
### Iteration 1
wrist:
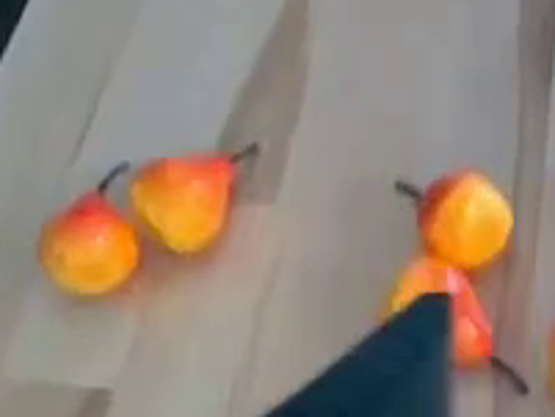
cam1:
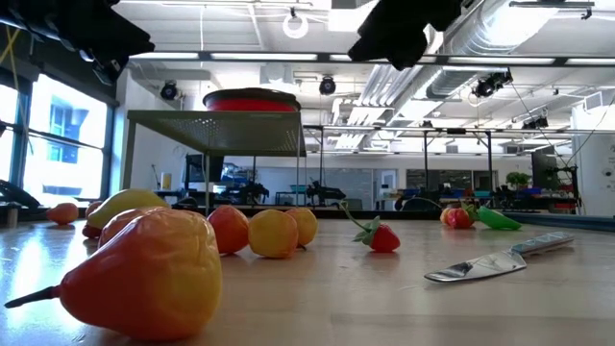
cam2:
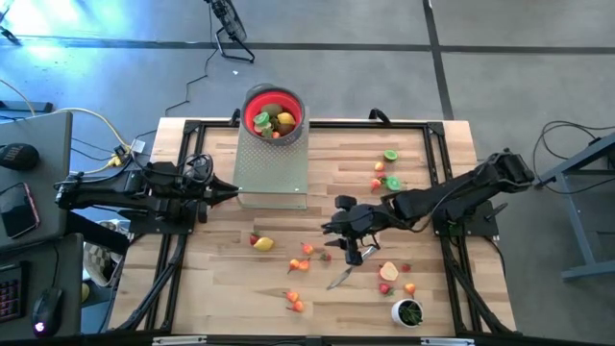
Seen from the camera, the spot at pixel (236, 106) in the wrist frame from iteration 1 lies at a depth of 36 cm.

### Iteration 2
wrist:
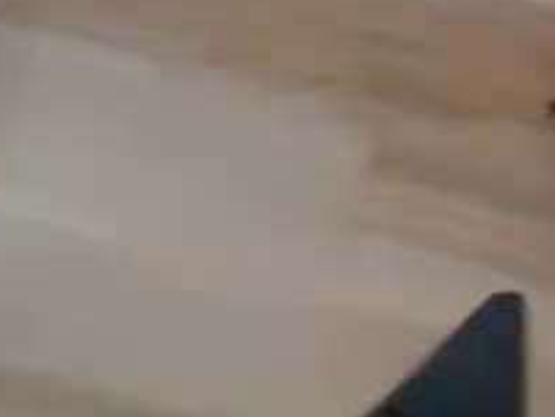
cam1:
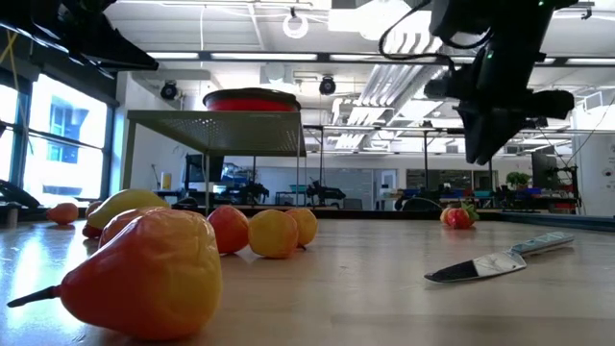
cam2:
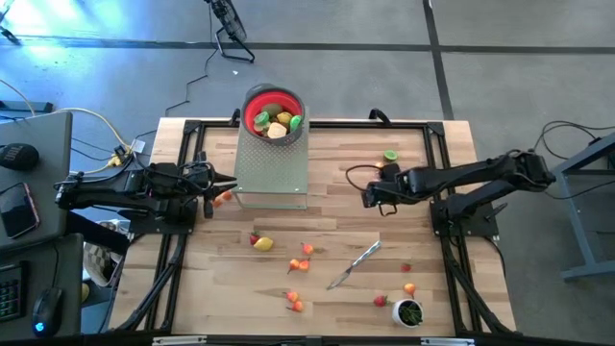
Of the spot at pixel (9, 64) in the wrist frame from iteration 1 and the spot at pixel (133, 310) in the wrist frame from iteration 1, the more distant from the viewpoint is the spot at pixel (9, 64) in the wrist frame from iteration 1.
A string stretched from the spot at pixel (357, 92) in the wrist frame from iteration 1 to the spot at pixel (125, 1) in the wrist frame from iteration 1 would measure 12 cm.
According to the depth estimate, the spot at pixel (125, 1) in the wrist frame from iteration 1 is 40 cm from the camera.
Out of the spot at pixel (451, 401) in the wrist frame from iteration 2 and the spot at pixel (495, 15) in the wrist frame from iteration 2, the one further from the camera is the spot at pixel (495, 15) in the wrist frame from iteration 2.
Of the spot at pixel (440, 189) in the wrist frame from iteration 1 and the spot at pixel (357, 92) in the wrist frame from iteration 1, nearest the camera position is the spot at pixel (440, 189) in the wrist frame from iteration 1.
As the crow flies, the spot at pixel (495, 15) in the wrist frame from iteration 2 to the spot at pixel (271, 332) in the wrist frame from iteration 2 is 9 cm.
